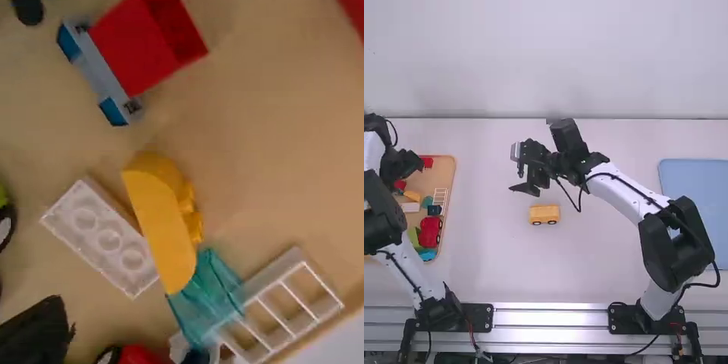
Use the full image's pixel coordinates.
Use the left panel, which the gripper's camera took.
the white brick near <103, 236> width, estimated: 3.1 centimetres
the white brick near <103, 236> ↔ the yellow curved block near <160, 226> distance: 4.1 centimetres
the white brick near <103, 236> span: 6.4 centimetres
closer to viewer the teal block near <208, 301> vs the yellow curved block near <160, 226>: the yellow curved block
camera depth of the white brick near <103, 236>: 18.4 centimetres
